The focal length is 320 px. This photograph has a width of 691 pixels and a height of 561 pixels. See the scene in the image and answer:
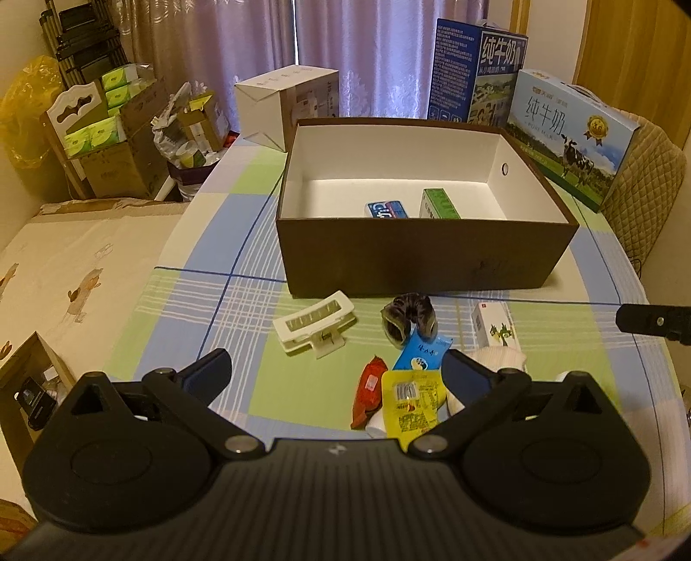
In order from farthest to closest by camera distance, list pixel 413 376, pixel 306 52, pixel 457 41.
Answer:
pixel 306 52 → pixel 457 41 → pixel 413 376

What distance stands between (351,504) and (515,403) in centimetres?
5.7

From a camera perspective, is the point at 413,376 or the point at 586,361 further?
the point at 586,361

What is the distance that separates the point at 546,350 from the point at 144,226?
1075 millimetres

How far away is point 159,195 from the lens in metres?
1.086

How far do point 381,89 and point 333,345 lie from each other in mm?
1418

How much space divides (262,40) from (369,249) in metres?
1.449

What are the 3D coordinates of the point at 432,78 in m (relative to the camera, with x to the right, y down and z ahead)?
(0.180, -0.370, 0.508)

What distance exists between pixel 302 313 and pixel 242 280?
0.364ft

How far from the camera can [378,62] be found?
1.254 meters

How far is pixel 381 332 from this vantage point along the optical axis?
1.167 ft

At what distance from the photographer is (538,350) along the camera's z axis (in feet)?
1.075

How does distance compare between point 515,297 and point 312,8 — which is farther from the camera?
point 312,8

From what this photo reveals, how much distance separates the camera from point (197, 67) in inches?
50.94

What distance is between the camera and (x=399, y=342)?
1.115 feet

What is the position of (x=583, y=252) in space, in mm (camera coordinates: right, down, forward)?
(417, -38, 431)

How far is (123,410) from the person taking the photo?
0.062m

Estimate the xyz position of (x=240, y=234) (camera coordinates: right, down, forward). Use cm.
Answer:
(-14.2, -5.9, 45.6)

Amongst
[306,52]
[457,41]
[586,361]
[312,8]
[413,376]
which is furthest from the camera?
[306,52]

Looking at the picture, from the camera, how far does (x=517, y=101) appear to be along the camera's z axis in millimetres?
541

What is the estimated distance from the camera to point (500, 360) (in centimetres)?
26.4

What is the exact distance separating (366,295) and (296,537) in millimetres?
356

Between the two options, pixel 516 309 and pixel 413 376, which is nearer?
pixel 413 376
